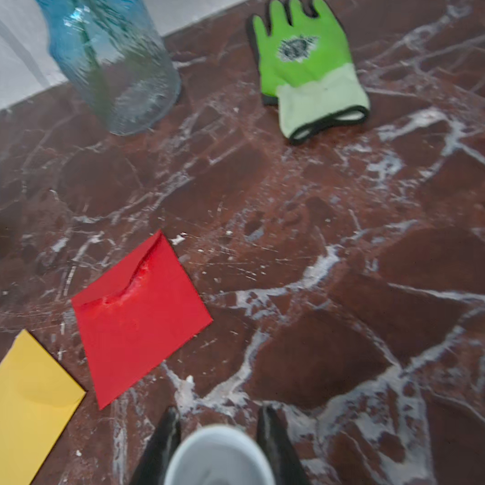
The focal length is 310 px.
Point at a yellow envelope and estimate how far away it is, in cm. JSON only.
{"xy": [1, 441], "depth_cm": 25.8}
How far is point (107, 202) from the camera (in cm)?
36.1
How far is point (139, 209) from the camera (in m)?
0.337
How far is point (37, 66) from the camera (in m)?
0.605
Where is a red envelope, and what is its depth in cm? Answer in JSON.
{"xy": [140, 311], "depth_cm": 26.7}
